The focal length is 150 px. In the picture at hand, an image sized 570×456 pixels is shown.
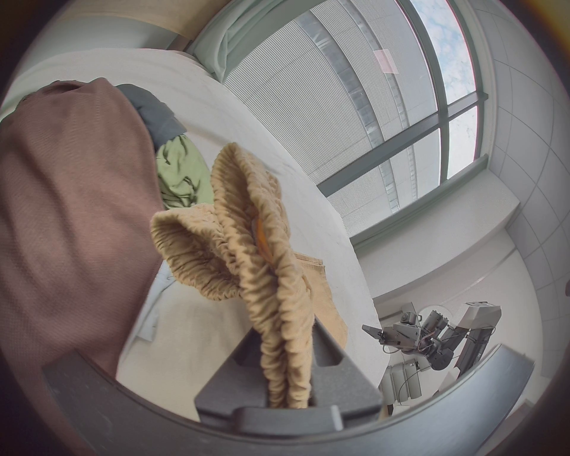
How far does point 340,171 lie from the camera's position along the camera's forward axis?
1.444 m

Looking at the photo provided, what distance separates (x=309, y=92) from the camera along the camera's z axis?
2.765 feet

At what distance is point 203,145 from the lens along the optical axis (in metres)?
0.286

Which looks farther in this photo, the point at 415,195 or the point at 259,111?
the point at 415,195

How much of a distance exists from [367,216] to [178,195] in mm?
2072

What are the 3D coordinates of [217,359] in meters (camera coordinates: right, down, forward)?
(-0.076, 0.147, 0.131)

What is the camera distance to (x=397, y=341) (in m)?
0.248

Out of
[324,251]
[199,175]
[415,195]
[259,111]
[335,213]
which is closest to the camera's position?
[199,175]

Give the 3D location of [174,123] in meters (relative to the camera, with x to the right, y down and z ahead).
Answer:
(-0.176, -0.168, 0.181)

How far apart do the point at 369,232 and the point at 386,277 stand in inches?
25.32

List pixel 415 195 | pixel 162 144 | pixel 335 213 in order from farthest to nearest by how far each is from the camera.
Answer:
pixel 415 195 > pixel 335 213 > pixel 162 144

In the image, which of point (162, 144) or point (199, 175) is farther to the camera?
point (199, 175)

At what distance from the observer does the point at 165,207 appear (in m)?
0.166

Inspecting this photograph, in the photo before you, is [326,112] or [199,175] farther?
[326,112]

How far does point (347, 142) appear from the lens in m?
1.189

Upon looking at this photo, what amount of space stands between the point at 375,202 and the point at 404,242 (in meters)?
0.701

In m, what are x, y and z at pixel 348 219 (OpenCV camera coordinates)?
(0.807, -0.119, 1.852)

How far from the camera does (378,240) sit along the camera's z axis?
6.365 ft

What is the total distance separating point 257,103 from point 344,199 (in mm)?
1251

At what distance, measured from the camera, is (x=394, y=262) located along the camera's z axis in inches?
67.90

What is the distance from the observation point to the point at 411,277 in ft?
5.034

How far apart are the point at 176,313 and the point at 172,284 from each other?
1.27 inches

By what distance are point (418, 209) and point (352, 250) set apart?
1.307 metres
